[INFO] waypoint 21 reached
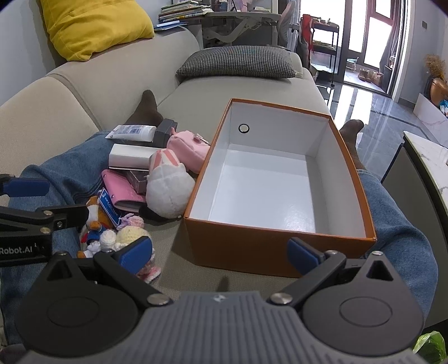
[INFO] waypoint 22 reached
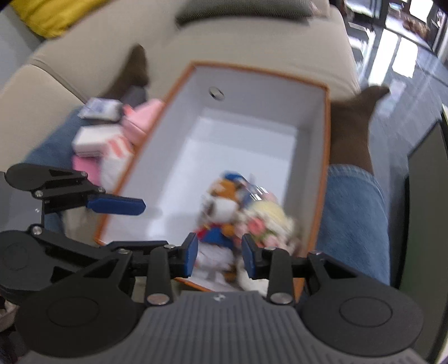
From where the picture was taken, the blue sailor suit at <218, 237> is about 23.8 centimeters away.
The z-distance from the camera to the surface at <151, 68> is 50.7 centimeters.
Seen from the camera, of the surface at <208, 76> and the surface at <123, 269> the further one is the surface at <208, 76>.
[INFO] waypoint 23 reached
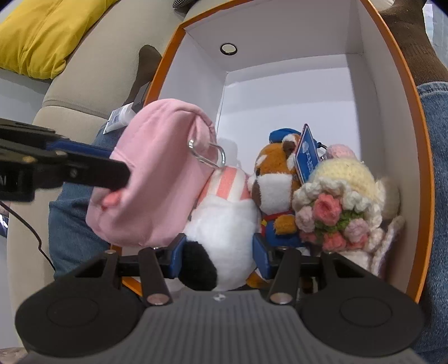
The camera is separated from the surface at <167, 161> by 14.3 centimeters.
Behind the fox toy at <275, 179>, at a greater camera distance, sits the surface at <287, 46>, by 5.0 centimeters.
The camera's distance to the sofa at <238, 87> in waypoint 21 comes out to 76.2 centimeters.
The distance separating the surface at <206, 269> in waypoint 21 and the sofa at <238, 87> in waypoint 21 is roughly 70.9 centimeters.
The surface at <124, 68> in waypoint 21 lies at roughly 56.8 centimeters from the camera.
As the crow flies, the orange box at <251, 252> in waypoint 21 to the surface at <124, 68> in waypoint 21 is 68.5 centimeters.
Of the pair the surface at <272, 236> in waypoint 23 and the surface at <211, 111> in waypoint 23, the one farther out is the surface at <211, 111> in waypoint 23.
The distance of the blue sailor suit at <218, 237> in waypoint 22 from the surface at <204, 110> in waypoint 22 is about 24.8 centimeters.
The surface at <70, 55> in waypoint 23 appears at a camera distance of 42.1 centimeters.
